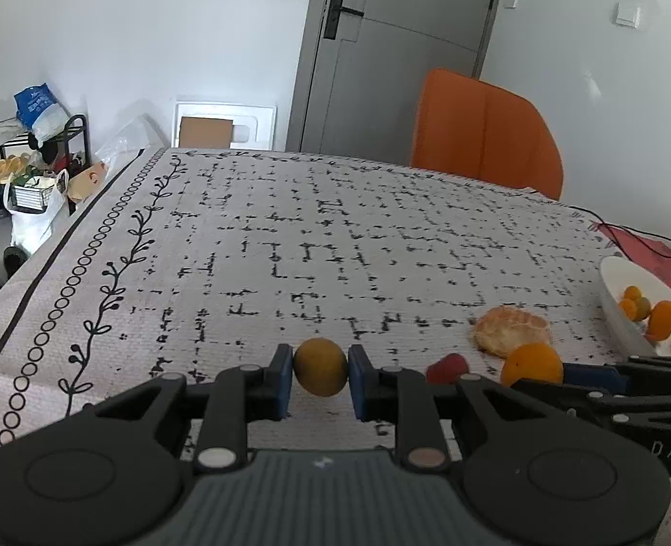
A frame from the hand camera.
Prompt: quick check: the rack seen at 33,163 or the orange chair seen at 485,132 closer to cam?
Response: It looks like the orange chair is nearer.

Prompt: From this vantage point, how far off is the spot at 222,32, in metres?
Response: Roughly 1.233m from the viewpoint.

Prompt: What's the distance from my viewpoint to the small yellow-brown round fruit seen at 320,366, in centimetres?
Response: Looks like 13.1cm.

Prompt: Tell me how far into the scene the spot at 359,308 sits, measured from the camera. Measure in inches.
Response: The spot at 359,308 sits about 9.0in away.

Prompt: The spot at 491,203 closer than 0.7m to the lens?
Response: Yes

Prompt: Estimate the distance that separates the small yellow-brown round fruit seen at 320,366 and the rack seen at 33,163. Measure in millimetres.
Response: Somewhere around 1808mm.

